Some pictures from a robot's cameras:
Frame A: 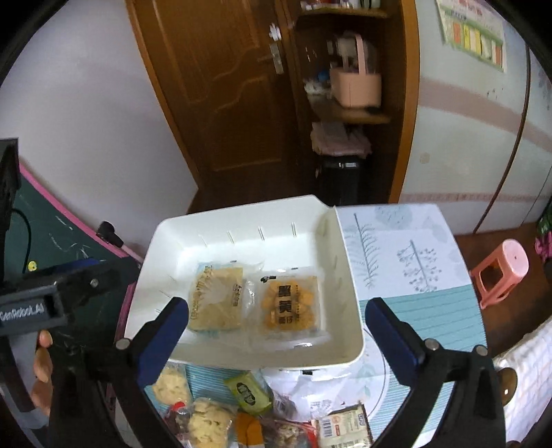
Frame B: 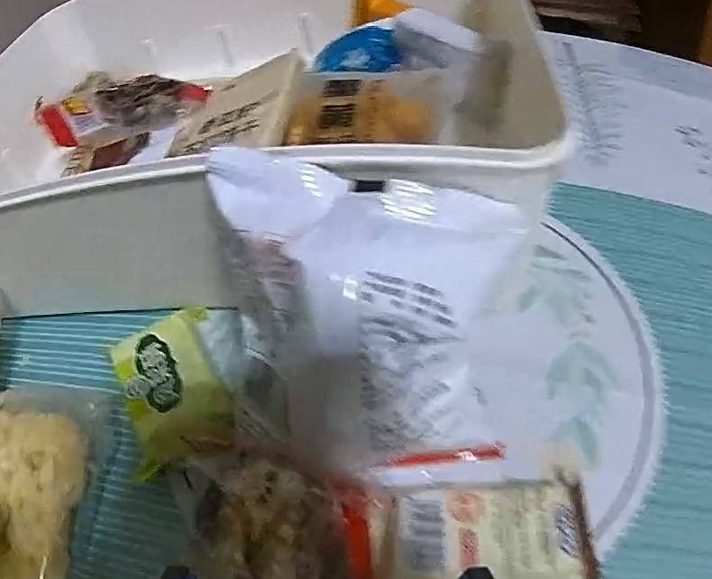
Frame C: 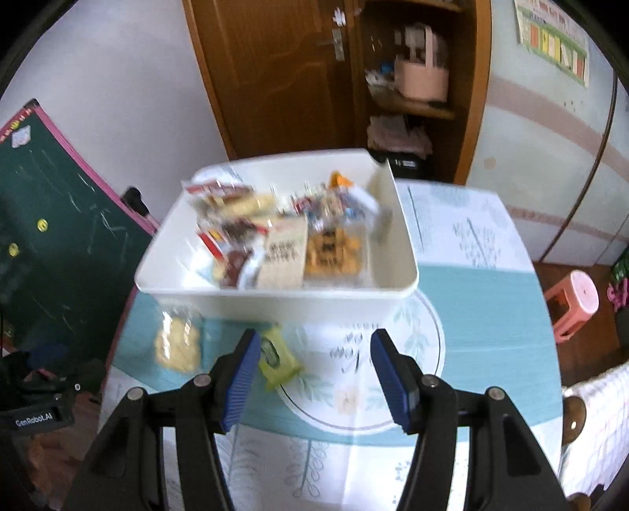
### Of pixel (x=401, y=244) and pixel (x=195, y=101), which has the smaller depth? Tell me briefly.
The nearer one is pixel (x=401, y=244).

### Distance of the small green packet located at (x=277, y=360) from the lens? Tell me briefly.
Roughly 231 millimetres.

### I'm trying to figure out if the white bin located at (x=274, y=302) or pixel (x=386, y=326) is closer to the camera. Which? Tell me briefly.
The white bin located at (x=274, y=302) is closest.

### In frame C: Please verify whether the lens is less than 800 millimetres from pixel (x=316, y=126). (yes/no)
no

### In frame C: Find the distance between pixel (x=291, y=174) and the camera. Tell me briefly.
356 millimetres.

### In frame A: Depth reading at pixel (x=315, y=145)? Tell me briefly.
It's about 971 millimetres away.

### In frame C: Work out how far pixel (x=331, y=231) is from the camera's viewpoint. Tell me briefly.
Maybe 284 millimetres.

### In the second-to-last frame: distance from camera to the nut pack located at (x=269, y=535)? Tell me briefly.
136 millimetres or so.

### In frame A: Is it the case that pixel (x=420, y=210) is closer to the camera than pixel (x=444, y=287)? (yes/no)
no

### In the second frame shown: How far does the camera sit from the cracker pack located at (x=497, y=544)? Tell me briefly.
The cracker pack located at (x=497, y=544) sits about 142 millimetres away.

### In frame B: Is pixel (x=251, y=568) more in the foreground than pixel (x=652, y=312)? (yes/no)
yes

